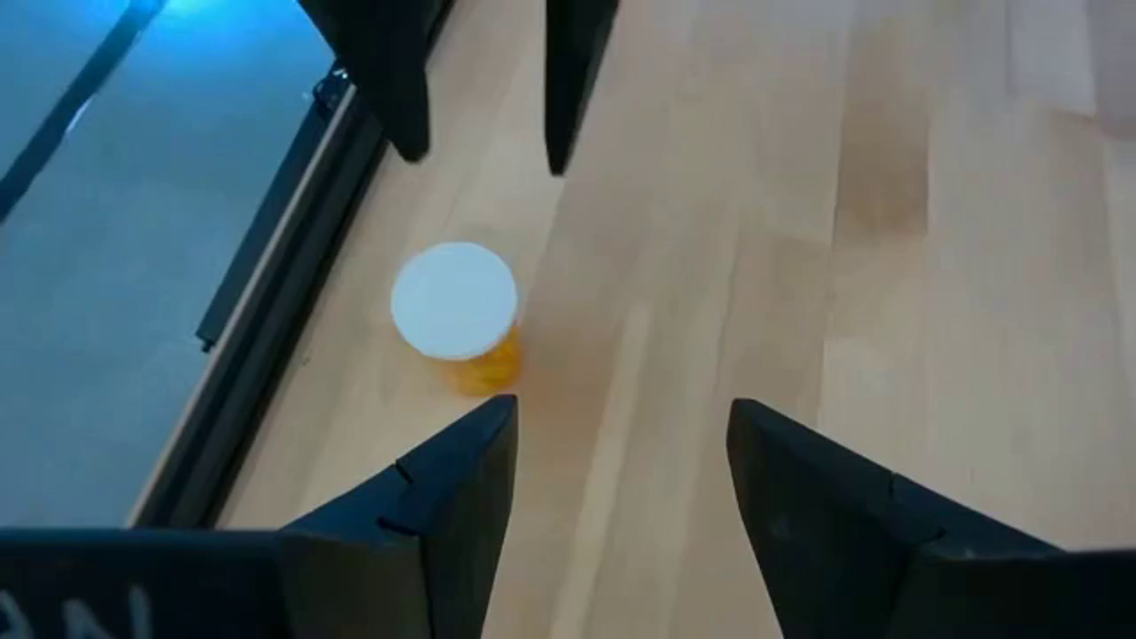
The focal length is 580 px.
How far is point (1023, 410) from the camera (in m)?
0.26
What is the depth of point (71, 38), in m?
1.55
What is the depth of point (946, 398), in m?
0.26
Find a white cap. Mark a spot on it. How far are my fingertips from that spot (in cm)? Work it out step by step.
Where the fingertips would meet: pixel (626, 425), depth ≈ 11.0 cm
White cap: pixel (455, 286), depth ≈ 20.6 cm
Forward = object depth − fingertip depth = 20.6 − 11.0 = 9.6 cm
Right of the fingertips ≈ -5.2 cm
Down from the fingertips ≈ -3.3 cm
Straight-line distance = √(forward² + right² + down²) = √(9.6² + (-5.2)² + (-3.3)²) = 11.4 cm
